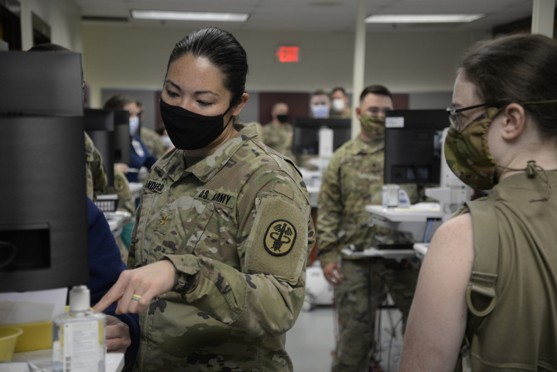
Is the computer monitor in background at (x=102, y=137) nearer the camera than the camouflage sleeve at (x=260, y=261), or is it the reverse?
camouflage sleeve

